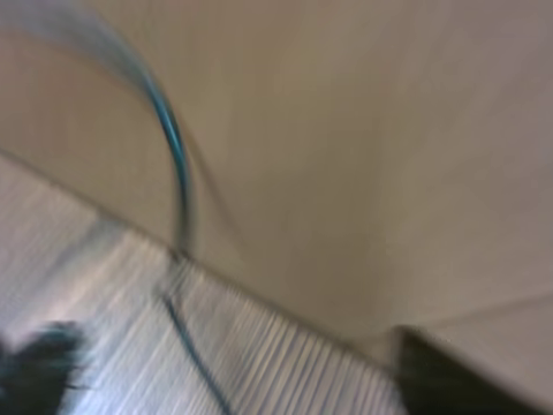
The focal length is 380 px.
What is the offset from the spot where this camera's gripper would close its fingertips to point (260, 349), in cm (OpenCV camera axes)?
(-0.2, 7.0, 18.1)

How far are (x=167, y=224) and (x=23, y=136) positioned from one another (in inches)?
5.16

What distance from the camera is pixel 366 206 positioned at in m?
0.179

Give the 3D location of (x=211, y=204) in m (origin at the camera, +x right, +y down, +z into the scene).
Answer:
(-0.039, -0.002, 0.223)

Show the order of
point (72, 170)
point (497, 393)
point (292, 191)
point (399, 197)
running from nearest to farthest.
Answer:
point (497, 393) → point (399, 197) → point (292, 191) → point (72, 170)

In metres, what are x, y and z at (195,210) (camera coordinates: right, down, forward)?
(-0.052, 0.002, 0.235)

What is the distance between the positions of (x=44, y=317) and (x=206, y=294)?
4.63 inches

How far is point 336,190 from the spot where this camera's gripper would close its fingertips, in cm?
10.2

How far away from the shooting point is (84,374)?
0.804ft

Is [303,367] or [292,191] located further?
[303,367]

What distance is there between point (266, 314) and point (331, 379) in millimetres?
66

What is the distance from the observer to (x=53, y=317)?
254mm

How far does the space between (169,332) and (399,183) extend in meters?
0.195

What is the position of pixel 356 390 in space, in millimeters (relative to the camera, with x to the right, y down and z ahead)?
(58, 133, 279)

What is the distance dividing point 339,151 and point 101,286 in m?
0.209

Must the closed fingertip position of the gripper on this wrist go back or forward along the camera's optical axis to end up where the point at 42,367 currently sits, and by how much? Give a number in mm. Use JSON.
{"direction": "back", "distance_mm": 25}

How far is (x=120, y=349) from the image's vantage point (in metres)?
0.255

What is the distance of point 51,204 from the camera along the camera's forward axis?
0.940 ft

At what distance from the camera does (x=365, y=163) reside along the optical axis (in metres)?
0.161

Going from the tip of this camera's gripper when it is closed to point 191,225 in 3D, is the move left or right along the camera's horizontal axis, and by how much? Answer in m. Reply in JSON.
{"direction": "left", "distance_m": 0.048}

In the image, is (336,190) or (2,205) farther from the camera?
(2,205)

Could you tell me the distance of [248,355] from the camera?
0.894 ft

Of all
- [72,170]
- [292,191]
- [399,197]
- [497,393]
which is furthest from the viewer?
[72,170]

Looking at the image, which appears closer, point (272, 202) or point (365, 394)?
point (272, 202)

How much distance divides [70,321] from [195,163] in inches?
6.20

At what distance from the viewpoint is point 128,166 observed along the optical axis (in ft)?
0.765

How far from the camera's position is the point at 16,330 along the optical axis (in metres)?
0.245
